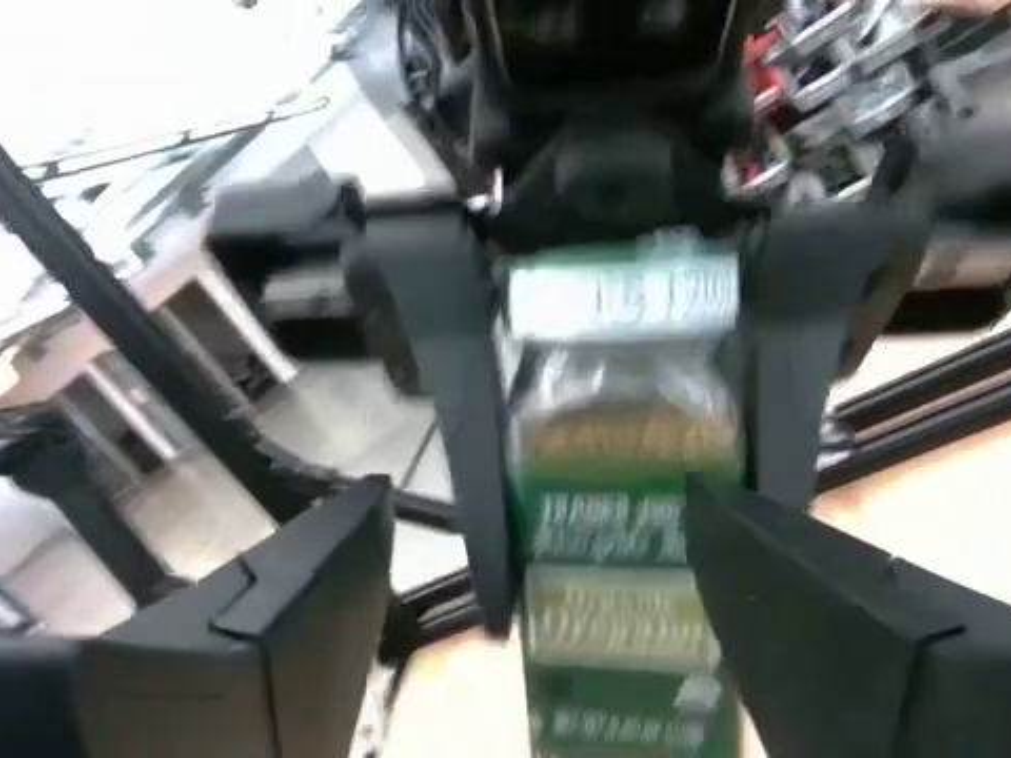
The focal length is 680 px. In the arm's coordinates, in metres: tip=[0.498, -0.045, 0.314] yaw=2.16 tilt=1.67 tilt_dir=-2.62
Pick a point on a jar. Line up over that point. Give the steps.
Jar: at (616, 474)
Spot straight below the gripper: below the image
Offset right in the image ≈ 0.012 m
Offset up in the image ≈ 0.011 m
Image right, in the arm's axes = (cos(yaw), sin(yaw)) = (cos(2.16), sin(2.16)) = (-0.556, 0.831)
Image up, in the arm's axes = (-sin(yaw), cos(yaw)) = (-0.831, -0.556)
Move = offset right × image right + offset up × image up = 0.012 × (-0.556, 0.831) + 0.011 × (-0.831, -0.556) = (-0.016, 0.004) m
Target = tip + move = (0.498, -0.045) + (-0.016, 0.004) = (0.482, -0.041) m
Distance to move = √((-0.016)² + 0.004²) = 0.016 m
Lined up before moving (within 0.02 m)? 0.016 < 0.02, so yes
